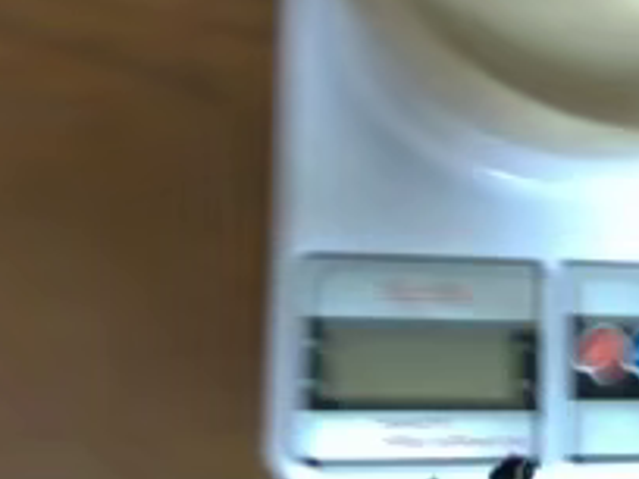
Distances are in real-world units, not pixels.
<question>How far does the spot at pixel x=555, y=355 sit from the spot at pixel x=546, y=220? Round it. Spell it out.</question>
<answer>Four centimetres.</answer>
<question>Please estimate how far the spot at pixel x=145, y=176 lies from the spot at pixel x=280, y=436. Round it. Spell it out.</question>
<answer>Nine centimetres.</answer>
<question>What's the z-distance of the spot at pixel x=233, y=158 from the camera? Round it. Spell it out.</question>
<answer>Thirty-one centimetres.</answer>
<question>At what distance from the camera does the spot at pixel x=280, y=436 appear? Round it. Spell it out.</question>
<answer>Twenty-eight centimetres.</answer>
<question>What is the distance between the spot at pixel x=108, y=92 and the spot at pixel x=233, y=158, measured point to point? Round it. Spell it out.</question>
<answer>Four centimetres.</answer>
